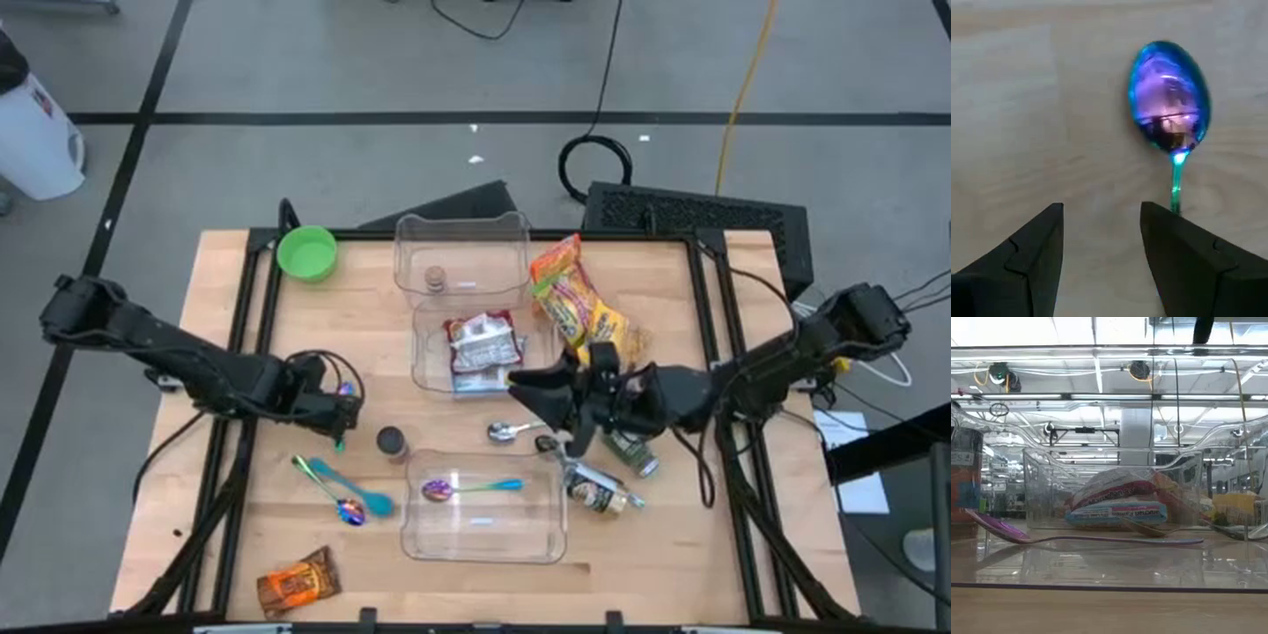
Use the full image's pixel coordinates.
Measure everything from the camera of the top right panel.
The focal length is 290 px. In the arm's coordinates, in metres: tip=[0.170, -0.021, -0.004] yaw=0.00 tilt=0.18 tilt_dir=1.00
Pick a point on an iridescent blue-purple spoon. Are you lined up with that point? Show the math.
Iridescent blue-purple spoon: at (1169, 97)
Going straight down, the gripper lands at: (1097, 206)
Error right in the picture ≈ 0.025 m
Error up in the picture ≈ 0.042 m
Picture right, in the arm's axes = (cos(yaw), sin(yaw)) = (cos(0.00), sin(0.00)) = (1.000, 0.000)
Picture up, in the arm's axes = (-sin(yaw), cos(yaw)) = (0.000, 1.000)
Move = error right × picture right + error up × picture up = 0.025 × (1.000, 0.000) + 0.042 × (0.000, 1.000) = (0.025, 0.042) m
Goal = tip + move = (0.170, -0.021) + (0.025, 0.042) = (0.195, 0.021) m
Length of the move = √(0.025² + 0.042²) = 0.049 m
Lined up (within 0.02 m)? 0.049 ≥ 0.02, so no
